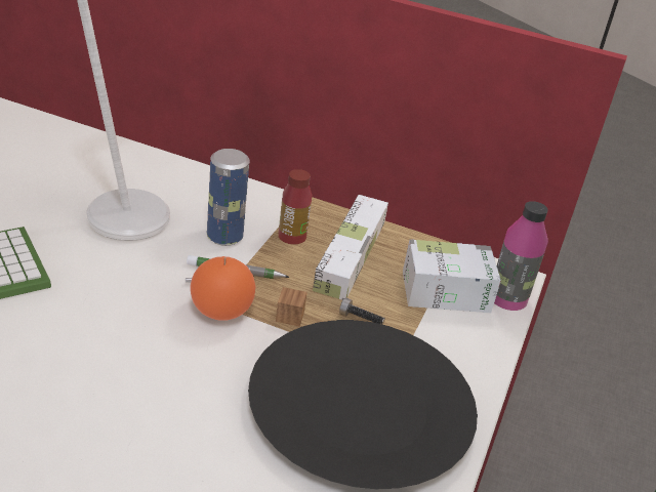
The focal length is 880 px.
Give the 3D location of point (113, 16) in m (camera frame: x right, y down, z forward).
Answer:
(-0.424, -0.452, 1.723)

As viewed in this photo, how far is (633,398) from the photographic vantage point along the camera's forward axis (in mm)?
2351

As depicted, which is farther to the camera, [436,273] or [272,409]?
[436,273]

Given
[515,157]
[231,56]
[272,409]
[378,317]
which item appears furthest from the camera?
[231,56]

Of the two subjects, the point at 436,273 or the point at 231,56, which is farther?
the point at 231,56

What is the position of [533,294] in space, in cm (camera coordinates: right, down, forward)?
(29.1, 6.9, 125.0)

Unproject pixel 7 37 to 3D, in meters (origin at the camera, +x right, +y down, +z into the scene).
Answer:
(-0.681, -0.443, 1.850)

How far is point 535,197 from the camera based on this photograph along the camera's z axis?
158.1 centimetres

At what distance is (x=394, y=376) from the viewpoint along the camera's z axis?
1.072m

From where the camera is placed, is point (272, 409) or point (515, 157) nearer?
point (272, 409)

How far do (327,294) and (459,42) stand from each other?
0.554 meters

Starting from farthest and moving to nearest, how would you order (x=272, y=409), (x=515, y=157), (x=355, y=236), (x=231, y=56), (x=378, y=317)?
1. (x=231, y=56)
2. (x=515, y=157)
3. (x=355, y=236)
4. (x=378, y=317)
5. (x=272, y=409)

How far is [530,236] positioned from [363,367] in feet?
0.927

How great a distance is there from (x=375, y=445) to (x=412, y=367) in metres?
0.137

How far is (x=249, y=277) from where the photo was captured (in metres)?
1.099

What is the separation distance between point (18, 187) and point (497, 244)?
34.01 inches

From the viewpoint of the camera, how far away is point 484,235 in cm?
166.1

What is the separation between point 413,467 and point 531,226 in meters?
0.374

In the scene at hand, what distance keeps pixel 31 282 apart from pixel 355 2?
75.1 centimetres

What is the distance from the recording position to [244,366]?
41.74 inches

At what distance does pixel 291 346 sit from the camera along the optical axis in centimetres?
107.8

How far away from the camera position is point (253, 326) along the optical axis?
112.1cm

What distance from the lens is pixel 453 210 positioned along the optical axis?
1.659m
